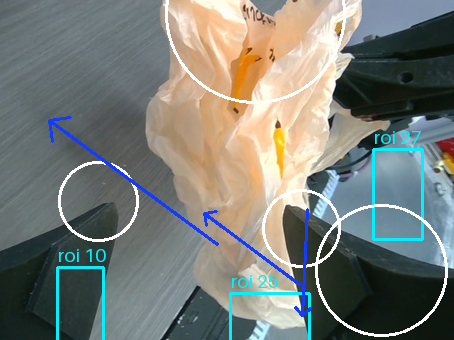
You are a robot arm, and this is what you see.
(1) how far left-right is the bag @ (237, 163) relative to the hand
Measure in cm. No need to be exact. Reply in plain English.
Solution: 2 cm right.
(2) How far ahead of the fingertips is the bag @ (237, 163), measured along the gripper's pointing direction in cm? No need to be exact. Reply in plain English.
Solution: 2 cm from the fingertips.
